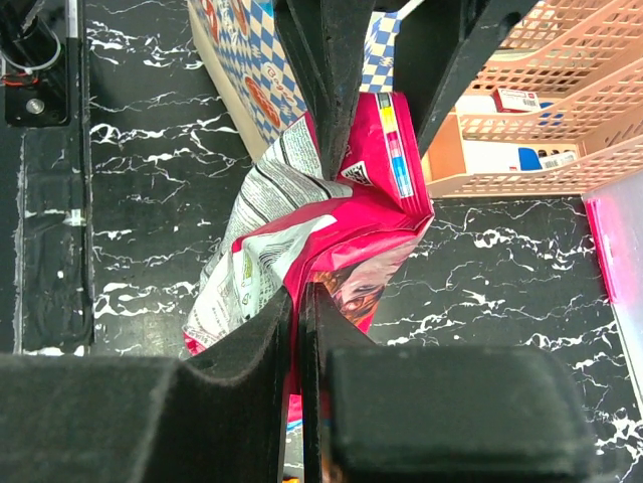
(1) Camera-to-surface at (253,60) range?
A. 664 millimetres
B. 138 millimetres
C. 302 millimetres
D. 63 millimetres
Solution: C
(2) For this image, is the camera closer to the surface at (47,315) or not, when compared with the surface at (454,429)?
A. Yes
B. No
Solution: B
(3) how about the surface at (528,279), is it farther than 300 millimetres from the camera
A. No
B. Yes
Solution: B
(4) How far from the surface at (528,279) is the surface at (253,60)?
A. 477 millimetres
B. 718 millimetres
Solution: A
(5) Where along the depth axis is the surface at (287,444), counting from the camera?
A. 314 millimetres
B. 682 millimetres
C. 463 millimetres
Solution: C
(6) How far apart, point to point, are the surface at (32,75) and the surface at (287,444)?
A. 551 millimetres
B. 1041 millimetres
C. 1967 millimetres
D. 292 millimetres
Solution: A
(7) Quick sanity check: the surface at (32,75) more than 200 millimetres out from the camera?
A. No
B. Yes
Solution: B
